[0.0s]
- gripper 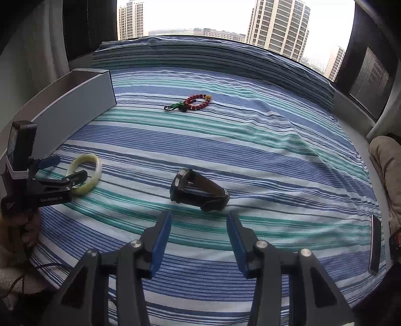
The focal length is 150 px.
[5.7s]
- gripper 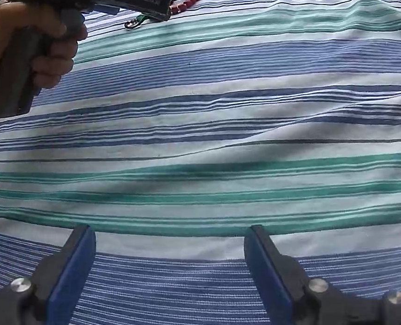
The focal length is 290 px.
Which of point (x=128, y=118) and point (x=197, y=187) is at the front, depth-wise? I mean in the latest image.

The nearer one is point (x=197, y=187).

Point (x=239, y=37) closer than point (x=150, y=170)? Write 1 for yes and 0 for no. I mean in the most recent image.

0

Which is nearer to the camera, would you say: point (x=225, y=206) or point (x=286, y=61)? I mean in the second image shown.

Should be point (x=225, y=206).

